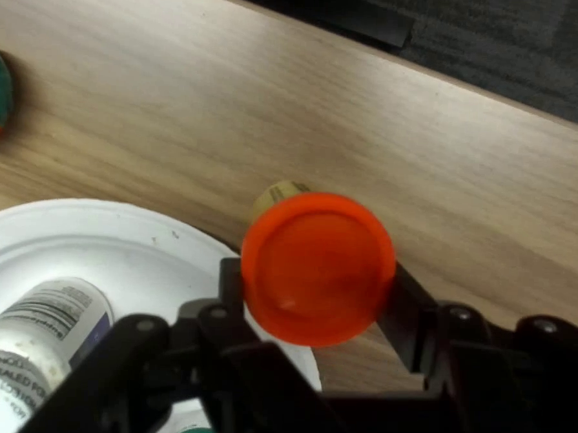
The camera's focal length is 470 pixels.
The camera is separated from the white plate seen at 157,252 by 21.4 centimeters.
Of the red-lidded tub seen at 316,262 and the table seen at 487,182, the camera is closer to the red-lidded tub.
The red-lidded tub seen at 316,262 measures 4.9 centimeters across.
